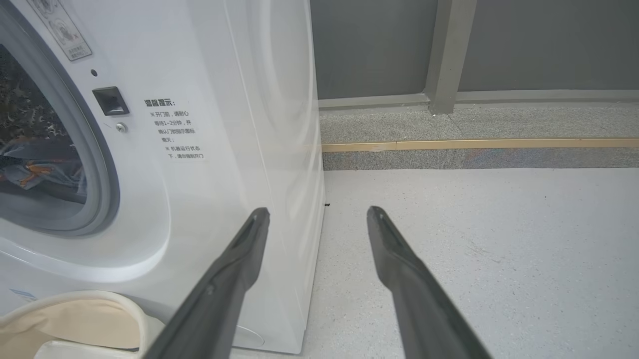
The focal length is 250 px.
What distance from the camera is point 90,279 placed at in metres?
0.351

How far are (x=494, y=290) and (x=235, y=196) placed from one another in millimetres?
599

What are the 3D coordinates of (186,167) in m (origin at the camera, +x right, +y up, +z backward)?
(-0.108, 0.009, -0.200)

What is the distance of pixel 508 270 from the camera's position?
558 mm

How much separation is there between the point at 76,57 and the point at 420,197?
82.0 centimetres

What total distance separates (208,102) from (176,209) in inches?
4.66

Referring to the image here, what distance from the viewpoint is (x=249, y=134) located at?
0.218m

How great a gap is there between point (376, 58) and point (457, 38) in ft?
0.966

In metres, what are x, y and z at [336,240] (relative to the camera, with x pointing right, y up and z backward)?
(0.049, -0.172, -0.672)

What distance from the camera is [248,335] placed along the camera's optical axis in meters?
0.388

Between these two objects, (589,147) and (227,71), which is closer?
(227,71)

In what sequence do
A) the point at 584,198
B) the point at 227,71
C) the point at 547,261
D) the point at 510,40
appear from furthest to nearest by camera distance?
the point at 510,40
the point at 584,198
the point at 547,261
the point at 227,71

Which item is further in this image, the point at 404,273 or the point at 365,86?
the point at 365,86

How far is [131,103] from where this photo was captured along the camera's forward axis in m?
0.189

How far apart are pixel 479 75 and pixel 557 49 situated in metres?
0.297

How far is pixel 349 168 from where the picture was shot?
37.30 inches

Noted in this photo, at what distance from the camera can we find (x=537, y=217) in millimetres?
676

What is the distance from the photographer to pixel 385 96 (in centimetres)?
108.6

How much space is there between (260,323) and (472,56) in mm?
1145

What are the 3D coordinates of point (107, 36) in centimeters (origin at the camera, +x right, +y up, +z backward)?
(-13.3, 9.0, -14.7)

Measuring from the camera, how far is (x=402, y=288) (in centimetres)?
7.5

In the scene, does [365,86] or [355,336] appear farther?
[365,86]

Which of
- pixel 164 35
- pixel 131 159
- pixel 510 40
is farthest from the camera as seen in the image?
pixel 510 40
